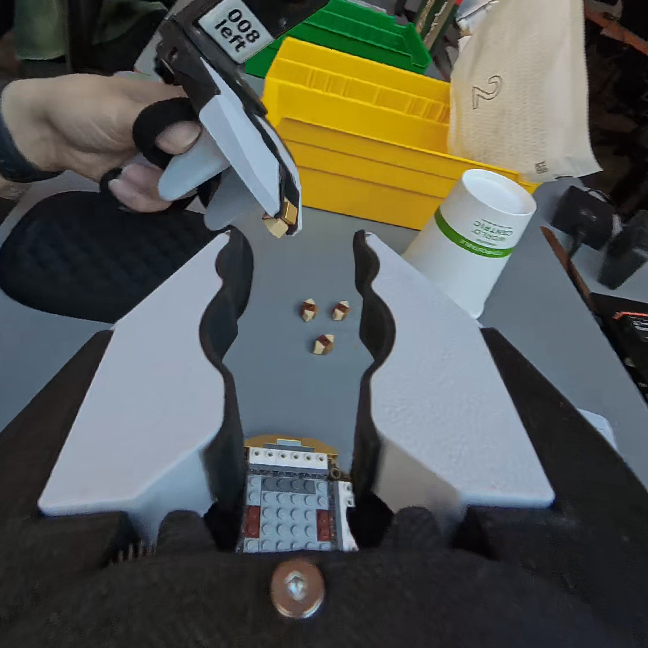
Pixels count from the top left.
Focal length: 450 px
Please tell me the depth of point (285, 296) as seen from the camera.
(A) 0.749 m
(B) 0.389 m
B

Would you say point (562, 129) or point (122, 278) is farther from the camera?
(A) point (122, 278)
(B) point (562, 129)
B

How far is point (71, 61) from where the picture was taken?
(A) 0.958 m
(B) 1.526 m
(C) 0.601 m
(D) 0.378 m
C

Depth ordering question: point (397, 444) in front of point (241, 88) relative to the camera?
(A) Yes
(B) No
A

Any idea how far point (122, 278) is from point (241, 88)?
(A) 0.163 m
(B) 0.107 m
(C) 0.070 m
A

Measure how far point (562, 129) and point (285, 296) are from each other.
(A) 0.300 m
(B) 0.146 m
A

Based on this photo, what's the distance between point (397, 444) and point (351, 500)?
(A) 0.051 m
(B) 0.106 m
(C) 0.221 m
C

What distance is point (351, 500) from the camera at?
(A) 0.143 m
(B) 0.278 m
B

